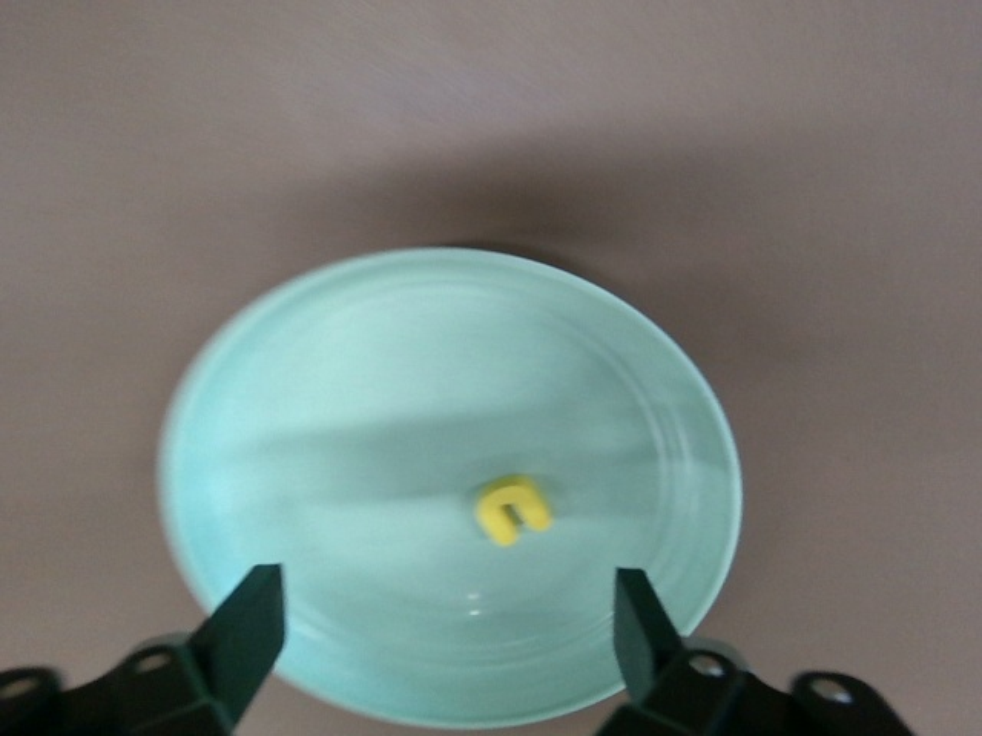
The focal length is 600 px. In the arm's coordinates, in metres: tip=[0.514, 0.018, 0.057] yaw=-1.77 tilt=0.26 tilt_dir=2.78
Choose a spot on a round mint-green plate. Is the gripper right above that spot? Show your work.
Round mint-green plate: pixel (339, 430)
Spot straight below the gripper: (470, 470)
Error right in the image ~ -0.047 m
Error up in the image ~ 0.017 m
Image right, in the arm's axes = (cos(yaw), sin(yaw)) = (cos(-1.77), sin(-1.77)) = (-0.198, -0.980)
Image up, in the arm's axes = (-sin(yaw), cos(yaw)) = (0.980, -0.198)
Move = error right * image right + error up * image up = -0.047 * (-0.198, -0.980) + 0.017 * (0.980, -0.198) = (0.026, 0.043) m
Goal = tip + move = (0.514, 0.018) + (0.026, 0.043) = (0.540, 0.061) m
Distance to move = sqrt(0.026**2 + 0.043**2) = 0.050 m
Lined up (within 0.02 m)? 0.050 >= 0.02, so no
